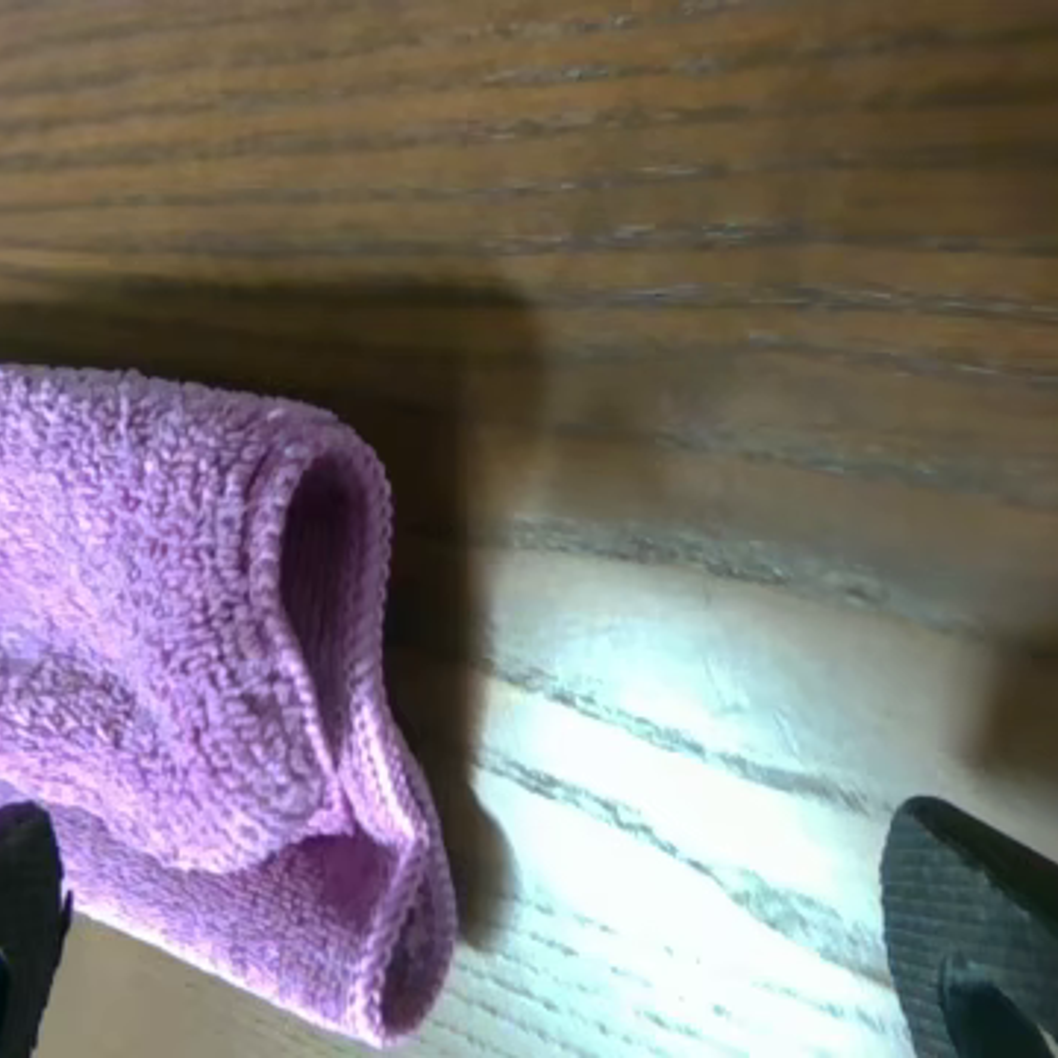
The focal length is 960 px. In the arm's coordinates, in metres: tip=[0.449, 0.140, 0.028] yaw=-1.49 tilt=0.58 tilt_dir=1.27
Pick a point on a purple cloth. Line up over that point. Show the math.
Purple cloth: at (33, 568)
Where the gripper would land: (612, 732)
Error right in the image ≈ -0.089 m
Error up in the image ≈ 0.015 m
Image right, in the arm's axes = (cos(yaw), sin(yaw)) = (cos(-1.49), sin(-1.49)) = (0.081, -0.997)
Image up, in the arm's axes = (-sin(yaw), cos(yaw)) = (0.997, 0.081)
Move = error right × image right + error up × image up = -0.089 × (0.081, -0.997) + 0.015 × (0.997, 0.081) = (0.008, 0.090) m
New position = tip + move = (0.449, 0.140) + (0.008, 0.090) = (0.457, 0.230) m
Distance to move = √(0.008² + 0.090²) = 0.090 m
Already lined up (within 0.02 m)? 0.090 ≥ 0.02, so no
